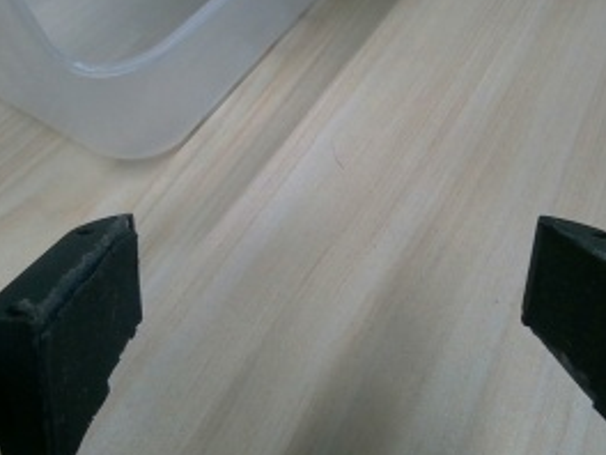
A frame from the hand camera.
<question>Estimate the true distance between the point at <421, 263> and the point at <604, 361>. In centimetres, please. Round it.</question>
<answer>Approximately 8 centimetres.</answer>
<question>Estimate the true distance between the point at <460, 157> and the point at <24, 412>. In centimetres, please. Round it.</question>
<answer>Approximately 16 centimetres.</answer>
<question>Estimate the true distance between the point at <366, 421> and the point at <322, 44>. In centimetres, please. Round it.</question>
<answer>Approximately 15 centimetres.</answer>
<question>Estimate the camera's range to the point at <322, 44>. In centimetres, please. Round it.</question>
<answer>It's roughly 21 centimetres from the lens.</answer>
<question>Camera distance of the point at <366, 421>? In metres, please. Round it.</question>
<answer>Its depth is about 0.14 metres.</answer>
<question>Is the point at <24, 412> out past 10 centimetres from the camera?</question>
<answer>nope</answer>
